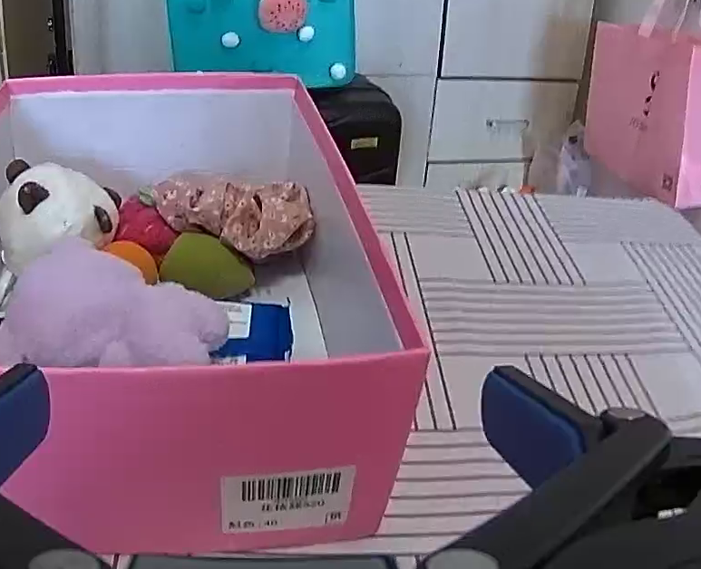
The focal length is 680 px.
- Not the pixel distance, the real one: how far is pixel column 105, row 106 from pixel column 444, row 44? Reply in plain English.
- 96.7 centimeters
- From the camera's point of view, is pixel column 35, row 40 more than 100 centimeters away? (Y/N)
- Y.
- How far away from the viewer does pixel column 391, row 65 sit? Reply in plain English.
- About 125.3 centimeters.
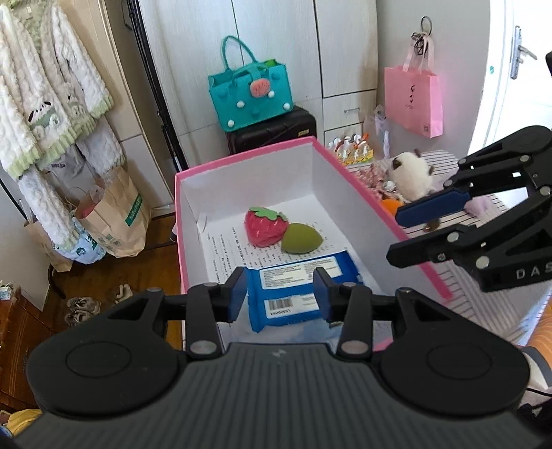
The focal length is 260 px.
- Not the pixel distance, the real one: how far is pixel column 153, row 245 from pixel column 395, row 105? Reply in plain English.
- 134.8 centimeters
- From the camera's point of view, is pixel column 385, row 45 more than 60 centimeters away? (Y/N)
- Y.
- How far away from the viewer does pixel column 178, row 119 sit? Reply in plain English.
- About 98.2 centimeters.
